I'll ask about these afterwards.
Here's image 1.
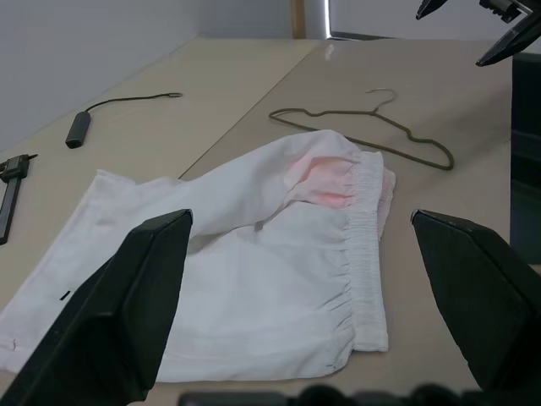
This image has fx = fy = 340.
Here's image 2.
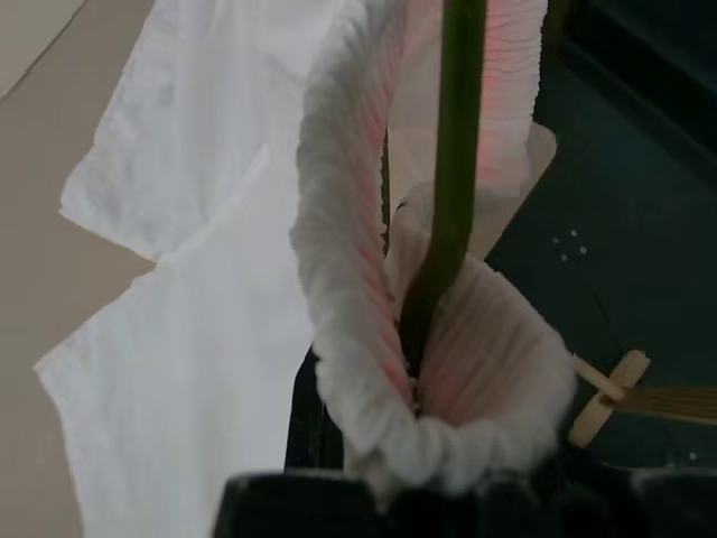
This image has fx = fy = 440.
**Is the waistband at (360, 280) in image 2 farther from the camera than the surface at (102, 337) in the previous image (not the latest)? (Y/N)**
Y

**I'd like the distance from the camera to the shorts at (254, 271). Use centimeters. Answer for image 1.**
33.7

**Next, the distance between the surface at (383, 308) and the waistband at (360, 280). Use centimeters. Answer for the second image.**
0.8

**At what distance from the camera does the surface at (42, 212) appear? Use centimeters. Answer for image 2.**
38.0

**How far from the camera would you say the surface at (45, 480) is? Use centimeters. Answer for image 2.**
31.5

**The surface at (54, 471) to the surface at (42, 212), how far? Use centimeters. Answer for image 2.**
21.2

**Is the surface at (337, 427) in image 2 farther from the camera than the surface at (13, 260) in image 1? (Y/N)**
N

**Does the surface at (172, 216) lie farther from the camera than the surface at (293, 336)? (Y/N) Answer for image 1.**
N

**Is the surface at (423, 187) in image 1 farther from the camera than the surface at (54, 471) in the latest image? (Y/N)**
Y

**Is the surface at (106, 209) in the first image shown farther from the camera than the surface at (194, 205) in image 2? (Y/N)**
Y

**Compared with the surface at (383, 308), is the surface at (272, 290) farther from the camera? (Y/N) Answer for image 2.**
Y

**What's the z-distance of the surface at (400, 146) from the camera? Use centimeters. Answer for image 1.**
46.0

